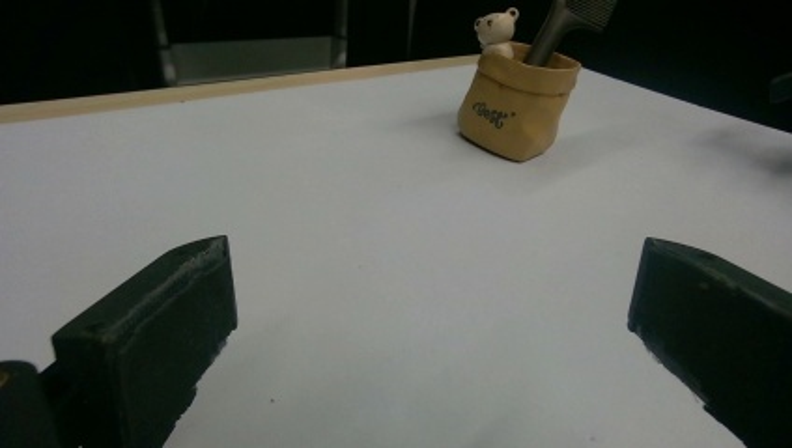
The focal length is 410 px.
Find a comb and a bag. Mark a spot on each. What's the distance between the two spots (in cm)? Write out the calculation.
Comb: pixel (587, 19), depth ≈ 30.9 cm
Bag: pixel (518, 94), depth ≈ 30.8 cm
Difference in the image plane ≈ 7.9 cm
Depth difference = 30.9 - 30.8 = 0.1 cm
Distance = √(difference in the image plane² + depth difference²) = √(7.9² + 0.1²) = 7.9 cm
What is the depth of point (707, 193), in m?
0.346
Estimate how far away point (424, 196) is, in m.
0.278
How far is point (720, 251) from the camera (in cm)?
27.6
